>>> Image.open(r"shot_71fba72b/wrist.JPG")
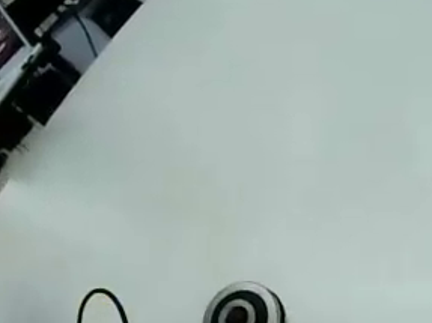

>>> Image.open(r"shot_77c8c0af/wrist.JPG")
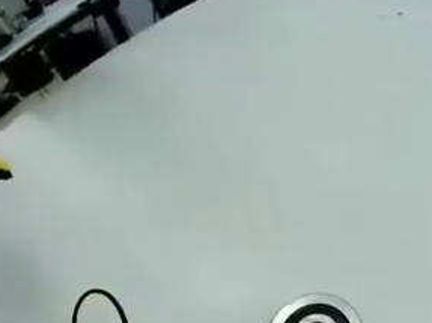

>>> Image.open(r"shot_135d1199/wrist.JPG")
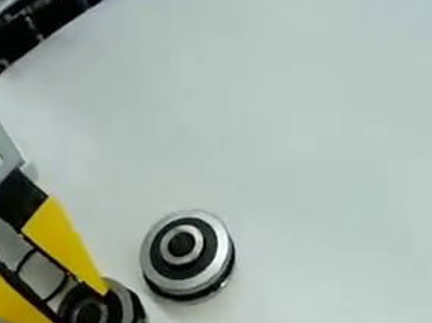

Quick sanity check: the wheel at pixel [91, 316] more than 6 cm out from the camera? Yes
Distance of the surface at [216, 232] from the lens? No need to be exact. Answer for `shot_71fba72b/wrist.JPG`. It's about 21 cm away.
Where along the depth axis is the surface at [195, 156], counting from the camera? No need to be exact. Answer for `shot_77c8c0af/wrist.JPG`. 25 cm.
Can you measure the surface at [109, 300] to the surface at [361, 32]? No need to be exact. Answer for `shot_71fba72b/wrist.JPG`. The distance is about 32 cm.
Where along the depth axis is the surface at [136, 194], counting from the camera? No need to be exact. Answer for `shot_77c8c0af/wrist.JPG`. It's about 23 cm away.
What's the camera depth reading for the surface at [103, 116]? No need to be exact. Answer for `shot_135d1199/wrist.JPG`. Approximately 26 cm.
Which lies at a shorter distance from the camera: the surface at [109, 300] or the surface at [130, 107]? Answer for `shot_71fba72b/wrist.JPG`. The surface at [109, 300], I think.
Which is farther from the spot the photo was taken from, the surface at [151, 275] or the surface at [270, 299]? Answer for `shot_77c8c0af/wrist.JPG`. It's the surface at [151, 275].
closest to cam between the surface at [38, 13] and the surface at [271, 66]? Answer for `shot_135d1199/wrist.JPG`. The surface at [271, 66] is closer to the camera.
